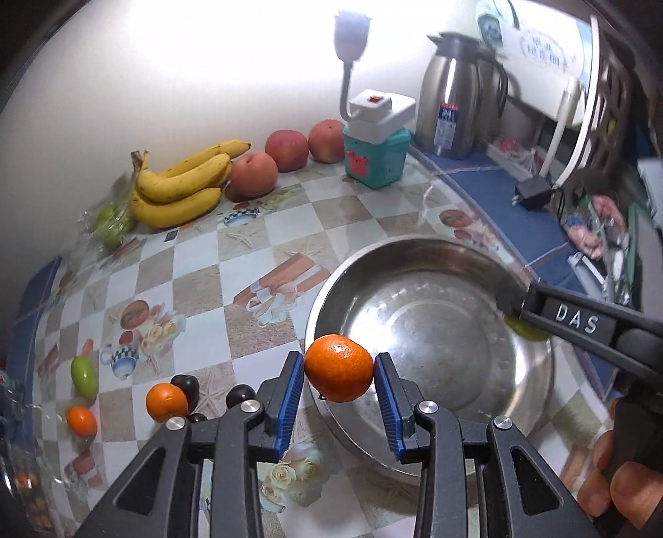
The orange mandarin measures 3.1 centimetres across.
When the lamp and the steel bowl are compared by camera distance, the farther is the lamp.
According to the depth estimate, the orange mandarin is 11.2 centimetres from the camera.
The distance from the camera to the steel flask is 32.3 centimetres.
